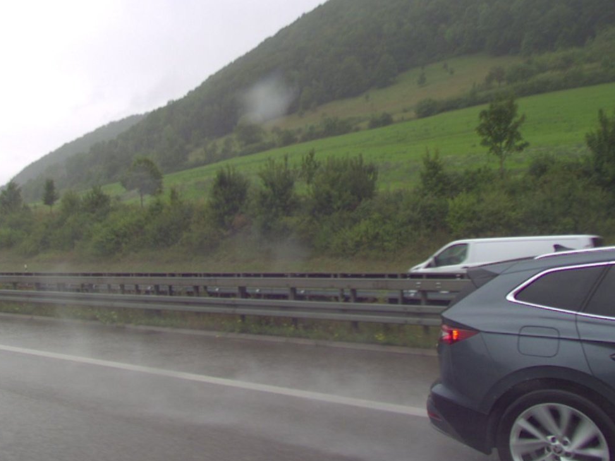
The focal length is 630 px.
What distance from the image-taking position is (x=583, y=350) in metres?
3.88

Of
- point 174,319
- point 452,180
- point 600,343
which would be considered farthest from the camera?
point 452,180

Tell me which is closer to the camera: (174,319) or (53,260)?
(174,319)

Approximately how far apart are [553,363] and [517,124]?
39.3 metres

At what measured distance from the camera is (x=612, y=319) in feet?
13.1

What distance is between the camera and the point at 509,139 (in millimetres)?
40986

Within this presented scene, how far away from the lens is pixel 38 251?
2428 inches

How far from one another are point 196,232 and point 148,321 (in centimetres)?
3419

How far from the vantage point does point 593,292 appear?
13.3 ft

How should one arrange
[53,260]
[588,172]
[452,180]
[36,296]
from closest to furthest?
[36,296] → [588,172] → [452,180] → [53,260]

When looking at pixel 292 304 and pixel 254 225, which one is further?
pixel 254 225

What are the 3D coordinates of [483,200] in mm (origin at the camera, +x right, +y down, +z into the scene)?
(9210, -1541, 35200)

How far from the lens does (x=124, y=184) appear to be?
6297 centimetres

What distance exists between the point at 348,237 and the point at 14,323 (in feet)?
79.3

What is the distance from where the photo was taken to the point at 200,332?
13188 mm

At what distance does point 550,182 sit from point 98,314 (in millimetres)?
27522

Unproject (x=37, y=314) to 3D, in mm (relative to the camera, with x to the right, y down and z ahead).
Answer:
(-7648, 2302, 16994)

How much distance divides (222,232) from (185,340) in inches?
1340

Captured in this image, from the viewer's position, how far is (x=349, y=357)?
11.1 meters

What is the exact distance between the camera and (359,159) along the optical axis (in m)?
42.5

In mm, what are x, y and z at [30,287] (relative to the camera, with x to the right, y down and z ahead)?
(-8758, 1728, 18926)

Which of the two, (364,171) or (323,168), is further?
(323,168)

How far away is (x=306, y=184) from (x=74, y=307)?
34785mm
